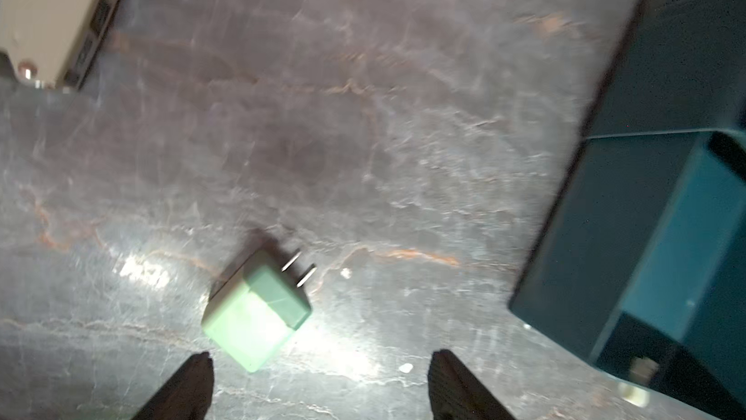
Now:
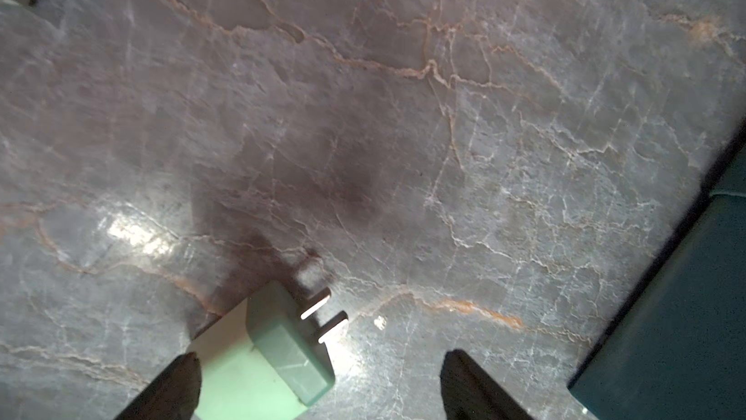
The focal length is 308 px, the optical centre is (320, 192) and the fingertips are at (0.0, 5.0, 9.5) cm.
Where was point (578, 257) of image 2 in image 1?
[492, 203]
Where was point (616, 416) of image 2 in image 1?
[553, 329]
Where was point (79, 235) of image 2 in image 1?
[123, 236]
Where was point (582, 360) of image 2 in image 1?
[515, 284]
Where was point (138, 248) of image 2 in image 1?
[163, 240]
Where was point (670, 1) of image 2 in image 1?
[520, 8]
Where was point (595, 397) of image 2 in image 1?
[532, 314]
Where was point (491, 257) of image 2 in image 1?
[422, 212]
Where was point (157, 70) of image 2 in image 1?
[162, 118]
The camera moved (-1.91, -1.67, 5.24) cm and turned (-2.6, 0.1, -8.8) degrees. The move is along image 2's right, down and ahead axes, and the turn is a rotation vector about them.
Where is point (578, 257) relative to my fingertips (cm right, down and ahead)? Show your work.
Match in image 1: (492, 203)
Lens distortion: small
Corrected for the turn = (492, 203) rotated by (2.6, -0.1, 8.8) degrees = (488, 215)
Parallax in x = 488 - 578 = -90 px
Pixels from centre = 488 - 320 = 168 px
Depth = (focal length × move right - pixels from centre × move ahead) / parallax = (308 × (-1.91) - 168 × 5.24) / (-90) = (-588.28 - 880.32) / (-90) = -1468.6 / (-90) = 16.3 cm
Right of the camera ≈ 13.8 cm
Down from the camera ≈ 3.2 cm
Offset = (right, down, depth) - fingertips = (13.8, 3.2, 16.3) - (0.0, 5.0, 9.5) = (13.8, -1.8, 6.8) cm
Between the fingers? no
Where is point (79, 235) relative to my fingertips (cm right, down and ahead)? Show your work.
Match in image 1: (123, 236)
Lens distortion: small
Corrected for the turn = (123, 236) rotated by (2.6, -0.1, 8.8) degrees = (120, 191)
Parallax in y = 191 - 235 = -44 px
Pixels from centre = 191 - 192 = -1 px
Depth = (focal length × move down - pixels from centre × move ahead) / parallax = (308 × (-1.67) - (-1) × 5.24) / (-44) = (-514.36 - (-5.24)) / (-44) = -509.12 / (-44) = 11.6 cm
Right of the camera = (x - centre x) × depth / focal length = (79 - 320) × 11.6 / 308 = -9.1 cm
Down from the camera = (y - centre y) × depth / focal length = (235 - 192) × 11.6 / 308 = 1.6 cm
Offset = (right, down, depth) - fingertips = (-9.1, 1.6, 11.6) - (0.0, 5.0, 9.5) = (-9.1, -3.4, 2.1) cm
Between the fingers? no
